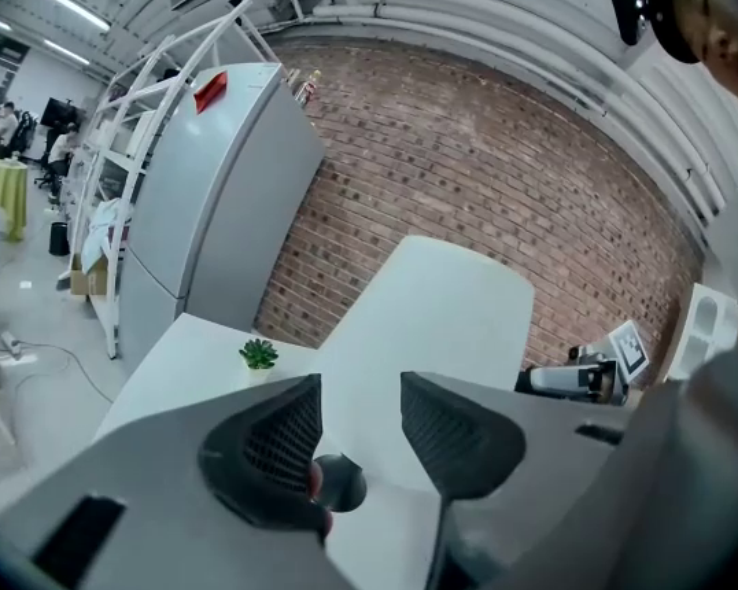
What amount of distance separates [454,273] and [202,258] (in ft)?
2.59

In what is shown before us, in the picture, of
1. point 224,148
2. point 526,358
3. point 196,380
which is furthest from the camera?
point 526,358

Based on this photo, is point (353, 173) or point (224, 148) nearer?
point (224, 148)

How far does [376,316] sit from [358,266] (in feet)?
3.00

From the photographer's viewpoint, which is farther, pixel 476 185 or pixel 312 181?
pixel 312 181

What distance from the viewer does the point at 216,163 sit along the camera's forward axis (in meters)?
0.47

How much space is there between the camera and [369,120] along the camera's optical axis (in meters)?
0.96

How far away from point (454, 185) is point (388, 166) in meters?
0.36

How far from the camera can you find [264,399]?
0.08 metres

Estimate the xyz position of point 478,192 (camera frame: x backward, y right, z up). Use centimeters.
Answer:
(-93.4, 57.5, 52.3)

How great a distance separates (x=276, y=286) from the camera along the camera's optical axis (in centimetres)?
116.3

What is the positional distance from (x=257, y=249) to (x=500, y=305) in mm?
972

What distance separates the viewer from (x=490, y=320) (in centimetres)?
15.5

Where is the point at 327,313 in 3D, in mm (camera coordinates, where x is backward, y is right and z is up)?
(-1130, -230, -104)

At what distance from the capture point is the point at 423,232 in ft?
3.29

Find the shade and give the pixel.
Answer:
(443, 324)

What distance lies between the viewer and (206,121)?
450 millimetres

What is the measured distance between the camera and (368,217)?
3.393 feet
